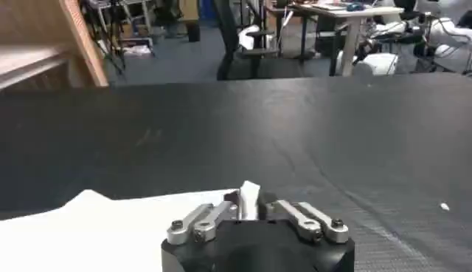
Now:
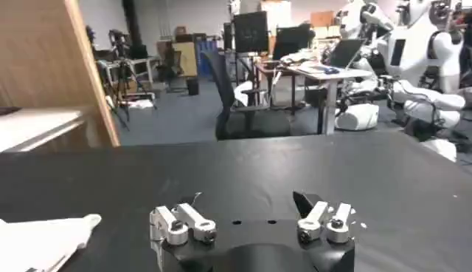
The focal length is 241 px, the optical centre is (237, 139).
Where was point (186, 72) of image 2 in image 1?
[187, 15]
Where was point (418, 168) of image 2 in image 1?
out of view
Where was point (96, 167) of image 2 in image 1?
[59, 111]
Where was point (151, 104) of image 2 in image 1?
[149, 51]
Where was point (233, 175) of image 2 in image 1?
[237, 124]
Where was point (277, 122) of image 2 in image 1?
[285, 70]
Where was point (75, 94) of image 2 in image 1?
[54, 30]
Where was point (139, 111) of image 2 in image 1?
[135, 58]
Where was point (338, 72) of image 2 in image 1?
[362, 8]
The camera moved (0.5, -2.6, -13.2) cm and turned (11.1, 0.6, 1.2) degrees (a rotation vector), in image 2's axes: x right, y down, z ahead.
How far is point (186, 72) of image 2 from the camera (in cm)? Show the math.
In image 1: (187, 15)
Lens distortion: small
Without the rotation = (187, 15) rotated by (-11.1, -0.6, -1.2) degrees = (186, 70)
Parallax in y = 70 − 72 = -2 px, too small to triangulate
Estimated depth ≈ 669.8 cm
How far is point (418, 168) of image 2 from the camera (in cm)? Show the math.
In image 1: out of view, so can't triangulate
Estimated depth ≈ 44.9 cm
